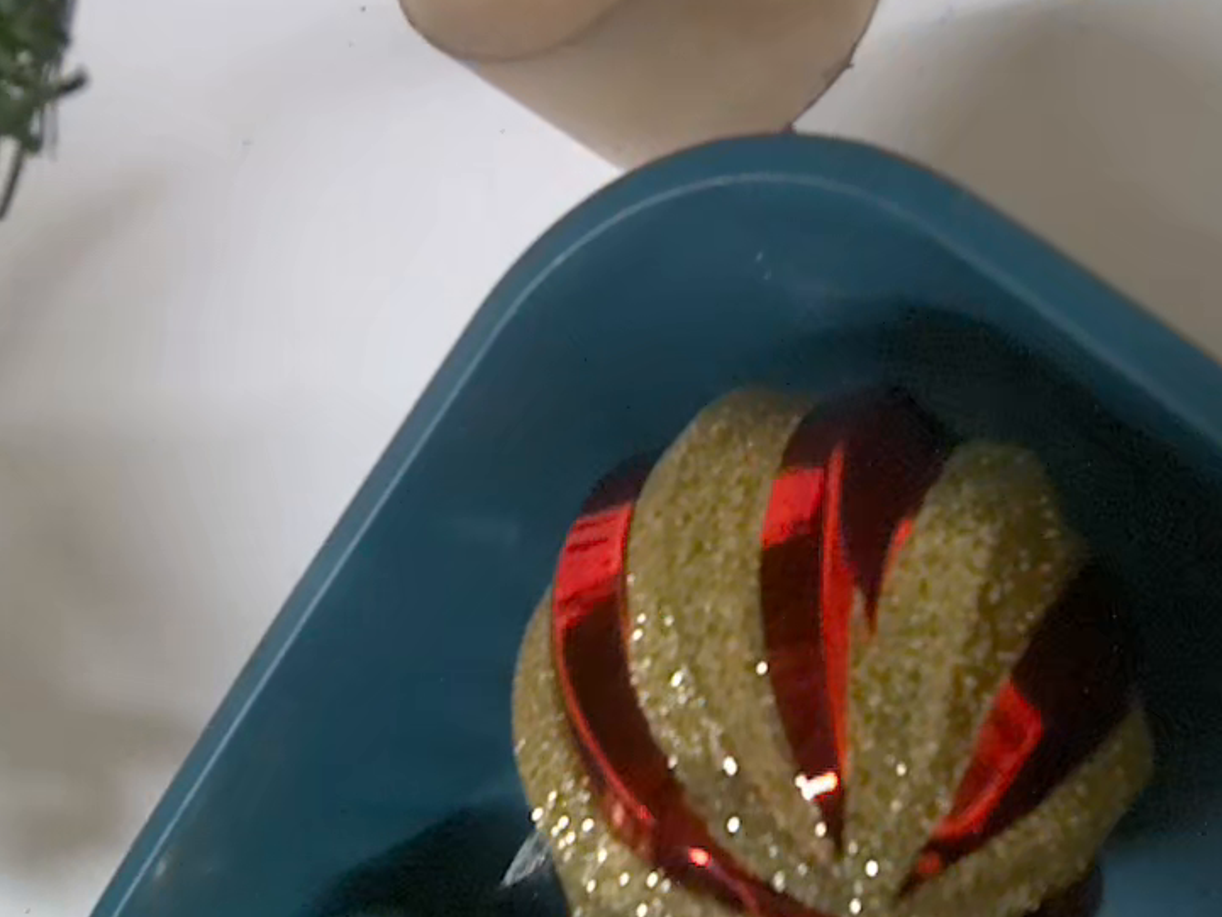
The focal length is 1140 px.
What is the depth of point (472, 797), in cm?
20.5
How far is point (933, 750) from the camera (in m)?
0.114
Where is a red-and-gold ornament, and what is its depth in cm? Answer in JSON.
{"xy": [824, 672], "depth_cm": 11.7}
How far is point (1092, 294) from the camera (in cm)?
10.5
